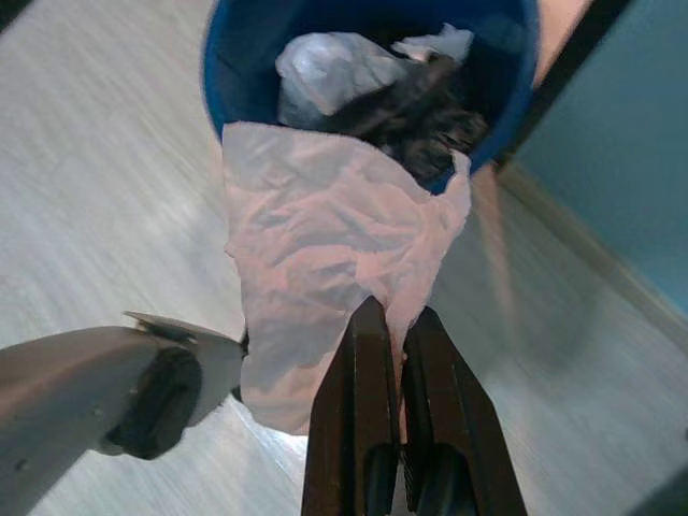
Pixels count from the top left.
In this image, the depth of the spot at pixel (167,154) is roughly 27.7 in.
Of the spot at pixel (86,375) and the spot at pixel (102,253), the one farther from the camera is the spot at pixel (102,253).
Subtracting the depth of the spot at pixel (376,194) from that of the spot at pixel (453,88) gives 11.9 in.
Measured from the camera, the spot at pixel (463,103) is 16.9 in away.
The estimated depth of the spot at pixel (175,384) from the camera is 12.3 in.
